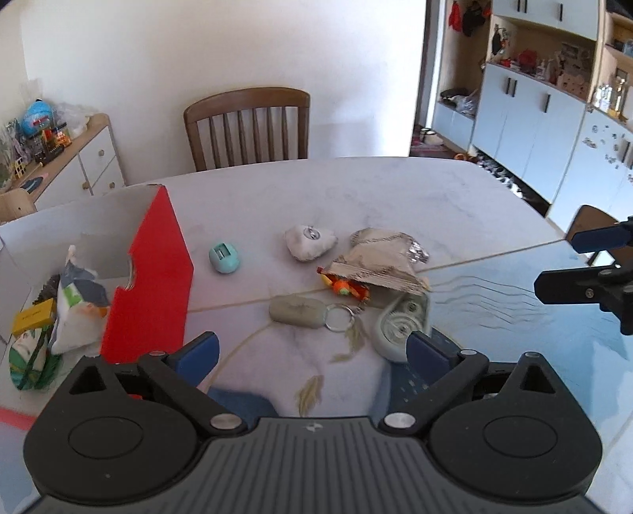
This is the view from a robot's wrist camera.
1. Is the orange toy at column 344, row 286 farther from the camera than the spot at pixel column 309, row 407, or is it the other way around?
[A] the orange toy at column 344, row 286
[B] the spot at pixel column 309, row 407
A
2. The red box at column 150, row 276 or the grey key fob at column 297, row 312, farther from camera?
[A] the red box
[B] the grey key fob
B
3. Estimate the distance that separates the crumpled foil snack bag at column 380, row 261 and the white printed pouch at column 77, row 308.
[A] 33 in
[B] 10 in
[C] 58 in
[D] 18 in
B
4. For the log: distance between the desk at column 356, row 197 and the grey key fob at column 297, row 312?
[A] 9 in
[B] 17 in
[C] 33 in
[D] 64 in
A
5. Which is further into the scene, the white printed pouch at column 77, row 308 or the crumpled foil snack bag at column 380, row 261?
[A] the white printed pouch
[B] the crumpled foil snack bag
B
